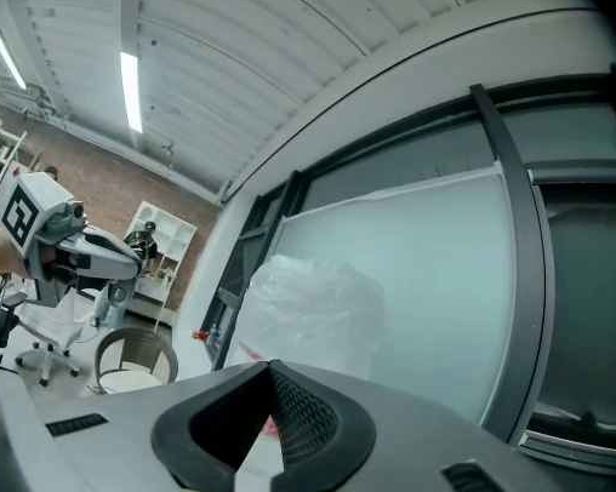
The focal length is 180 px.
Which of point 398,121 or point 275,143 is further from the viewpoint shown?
point 275,143

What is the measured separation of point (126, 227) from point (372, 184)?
3486mm

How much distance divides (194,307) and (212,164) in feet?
7.07

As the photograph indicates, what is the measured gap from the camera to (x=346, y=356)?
21.1 centimetres

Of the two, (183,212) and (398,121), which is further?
(183,212)

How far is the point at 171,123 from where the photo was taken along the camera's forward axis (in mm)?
1797

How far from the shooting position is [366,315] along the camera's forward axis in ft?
0.78

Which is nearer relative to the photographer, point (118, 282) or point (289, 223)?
point (118, 282)

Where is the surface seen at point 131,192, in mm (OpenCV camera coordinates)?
(-2873, -1022, 2198)

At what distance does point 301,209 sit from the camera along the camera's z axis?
1.87 meters

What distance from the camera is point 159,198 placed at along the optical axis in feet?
8.24

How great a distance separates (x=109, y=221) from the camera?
1.96 meters

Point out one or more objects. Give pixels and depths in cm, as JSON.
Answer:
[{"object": "bottle", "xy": [200, 336], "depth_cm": 189.4}]

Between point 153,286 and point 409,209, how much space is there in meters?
3.29

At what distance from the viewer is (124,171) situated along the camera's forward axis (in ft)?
6.87

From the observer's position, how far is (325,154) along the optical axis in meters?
1.64

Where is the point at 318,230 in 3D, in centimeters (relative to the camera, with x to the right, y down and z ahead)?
(7.4, -10.8, 131.9)

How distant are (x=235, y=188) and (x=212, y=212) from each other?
0.83 metres
